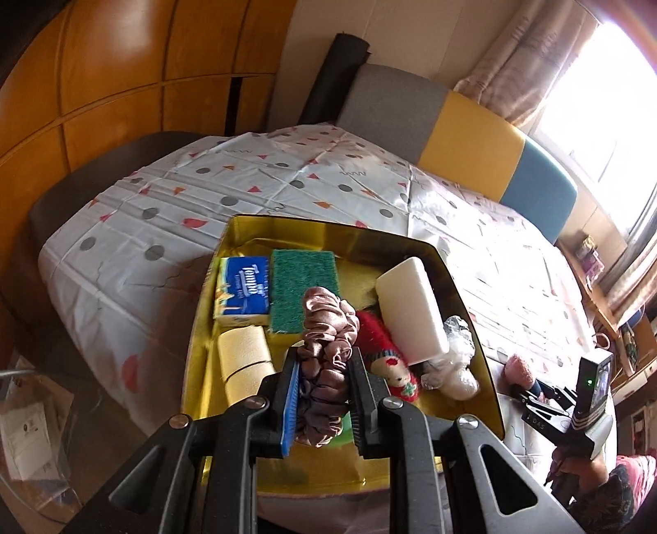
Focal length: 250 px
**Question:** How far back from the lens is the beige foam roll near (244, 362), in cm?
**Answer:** Approximately 19 centimetres.

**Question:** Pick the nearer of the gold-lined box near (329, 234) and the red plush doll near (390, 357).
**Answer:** The red plush doll, by the look of it.

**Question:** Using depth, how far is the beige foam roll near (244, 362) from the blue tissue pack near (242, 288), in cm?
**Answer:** That's roughly 8 centimetres.

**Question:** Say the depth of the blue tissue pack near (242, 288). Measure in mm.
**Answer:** Depth: 240 millimetres.

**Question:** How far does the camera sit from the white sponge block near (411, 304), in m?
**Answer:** The white sponge block near (411, 304) sits about 0.22 metres away.

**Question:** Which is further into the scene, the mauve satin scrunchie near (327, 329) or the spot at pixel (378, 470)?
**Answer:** The spot at pixel (378, 470), it's more distant.

